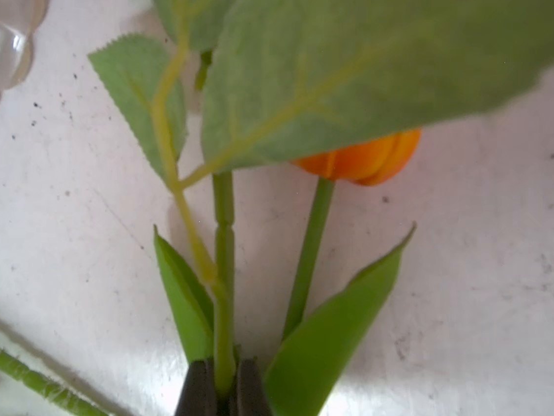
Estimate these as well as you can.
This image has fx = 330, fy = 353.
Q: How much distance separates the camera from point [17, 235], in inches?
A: roughly 4.4 in
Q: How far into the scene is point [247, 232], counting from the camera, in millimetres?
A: roughly 109 mm
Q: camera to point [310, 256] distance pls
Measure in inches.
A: roughly 4.3 in
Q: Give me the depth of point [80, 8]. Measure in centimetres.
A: roughly 10.1 cm
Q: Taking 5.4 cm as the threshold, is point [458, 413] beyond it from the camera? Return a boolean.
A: true
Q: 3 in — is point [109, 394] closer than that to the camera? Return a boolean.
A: false
